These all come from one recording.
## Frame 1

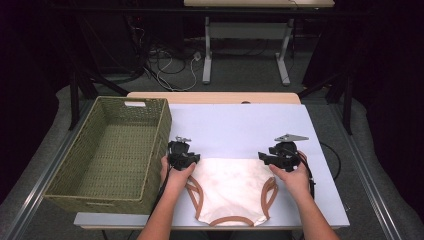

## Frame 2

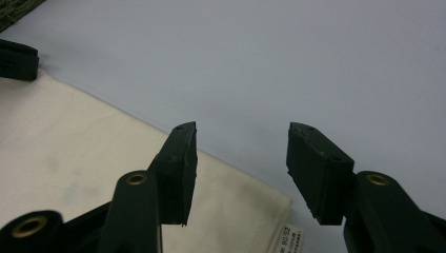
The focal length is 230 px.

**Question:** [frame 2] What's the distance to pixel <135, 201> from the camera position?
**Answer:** About 6.2 cm

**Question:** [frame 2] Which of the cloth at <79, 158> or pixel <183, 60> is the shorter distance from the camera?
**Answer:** The cloth at <79, 158>

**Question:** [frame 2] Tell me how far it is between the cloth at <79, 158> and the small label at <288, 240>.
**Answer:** About 15.1 cm

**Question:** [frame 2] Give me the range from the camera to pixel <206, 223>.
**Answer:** About 13.2 cm

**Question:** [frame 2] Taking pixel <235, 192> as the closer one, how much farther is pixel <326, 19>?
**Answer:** About 7.5 cm

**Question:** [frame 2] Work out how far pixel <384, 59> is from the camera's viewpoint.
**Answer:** About 18.1 cm

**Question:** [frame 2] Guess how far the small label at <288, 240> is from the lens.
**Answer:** About 12.3 cm

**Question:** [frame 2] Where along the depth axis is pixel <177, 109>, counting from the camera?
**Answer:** About 18.1 cm

